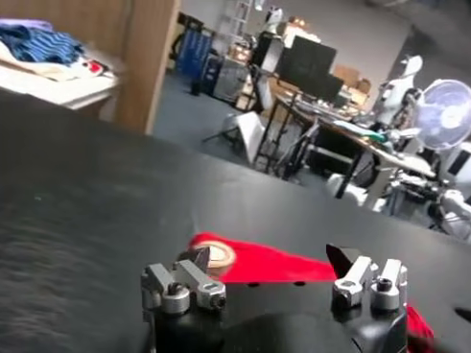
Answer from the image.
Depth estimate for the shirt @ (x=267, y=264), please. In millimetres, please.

Depth: 325mm.

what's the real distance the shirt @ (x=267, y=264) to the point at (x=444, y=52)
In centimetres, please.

Around 719.2cm.

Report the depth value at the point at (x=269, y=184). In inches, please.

23.3in or so.

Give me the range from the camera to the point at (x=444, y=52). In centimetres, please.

575.7cm or so.

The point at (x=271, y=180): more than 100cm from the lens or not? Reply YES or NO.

NO.

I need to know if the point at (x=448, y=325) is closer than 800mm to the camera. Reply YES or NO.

YES.

